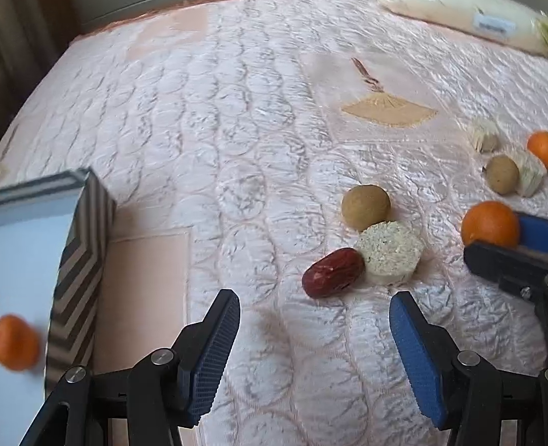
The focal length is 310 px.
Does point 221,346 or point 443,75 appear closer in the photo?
point 221,346

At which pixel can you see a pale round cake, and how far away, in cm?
(390, 255), 13.2 cm

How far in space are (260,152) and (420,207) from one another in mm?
103

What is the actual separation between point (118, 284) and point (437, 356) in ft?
0.498

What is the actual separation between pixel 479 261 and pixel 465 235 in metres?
0.017

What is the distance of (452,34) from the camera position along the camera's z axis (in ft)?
0.963

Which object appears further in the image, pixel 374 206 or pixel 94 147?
pixel 94 147

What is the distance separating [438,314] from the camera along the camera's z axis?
12.9 centimetres

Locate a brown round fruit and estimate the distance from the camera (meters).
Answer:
[365,206], 0.146 meters

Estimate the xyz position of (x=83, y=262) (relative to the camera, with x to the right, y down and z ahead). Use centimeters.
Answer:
(-9.8, 2.0, 13.8)

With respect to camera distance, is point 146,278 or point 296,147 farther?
point 296,147

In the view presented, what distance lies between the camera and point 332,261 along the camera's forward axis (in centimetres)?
13.2

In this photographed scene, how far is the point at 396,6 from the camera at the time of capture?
304 millimetres

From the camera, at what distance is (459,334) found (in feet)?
0.401

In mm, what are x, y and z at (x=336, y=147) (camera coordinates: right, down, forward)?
(39, -48, 193)

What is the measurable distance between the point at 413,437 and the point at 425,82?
0.883 feet

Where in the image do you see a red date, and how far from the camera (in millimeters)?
(333, 271), 129 millimeters

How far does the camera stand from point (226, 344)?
10.5 centimetres

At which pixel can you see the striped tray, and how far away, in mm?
(84, 247), 141 mm

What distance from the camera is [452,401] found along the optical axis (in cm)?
5.9

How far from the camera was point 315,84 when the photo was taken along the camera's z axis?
0.767ft
